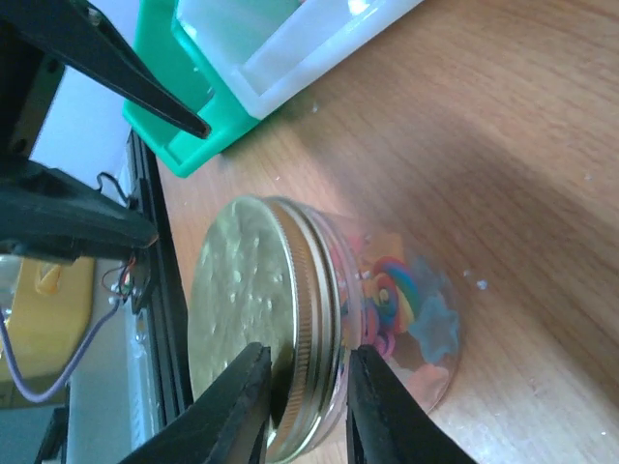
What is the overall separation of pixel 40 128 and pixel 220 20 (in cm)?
10.7

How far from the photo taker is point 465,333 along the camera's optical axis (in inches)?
5.13

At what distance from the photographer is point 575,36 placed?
0.388 feet

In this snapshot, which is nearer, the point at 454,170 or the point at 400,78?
the point at 454,170

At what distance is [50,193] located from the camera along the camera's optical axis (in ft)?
0.518

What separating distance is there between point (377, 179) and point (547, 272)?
0.272 feet

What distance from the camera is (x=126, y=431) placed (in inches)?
16.05

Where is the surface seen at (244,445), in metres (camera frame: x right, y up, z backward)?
(-0.012, -0.038, -0.067)

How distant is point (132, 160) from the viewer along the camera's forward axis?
2.107 feet

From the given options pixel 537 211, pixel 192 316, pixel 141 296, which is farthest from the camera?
pixel 141 296

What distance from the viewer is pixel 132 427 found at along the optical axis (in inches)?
15.32

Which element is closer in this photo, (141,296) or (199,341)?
(199,341)

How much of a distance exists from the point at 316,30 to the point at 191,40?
81 mm

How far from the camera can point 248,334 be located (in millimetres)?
109

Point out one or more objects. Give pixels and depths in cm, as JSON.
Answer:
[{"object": "candies", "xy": [391, 295], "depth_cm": 11.4}, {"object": "jar", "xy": [416, 320], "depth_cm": 11.9}]

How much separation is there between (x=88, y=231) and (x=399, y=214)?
0.124 m

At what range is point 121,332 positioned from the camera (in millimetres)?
490

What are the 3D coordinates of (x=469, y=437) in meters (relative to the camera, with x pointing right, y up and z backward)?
(0.052, -0.068, -0.123)
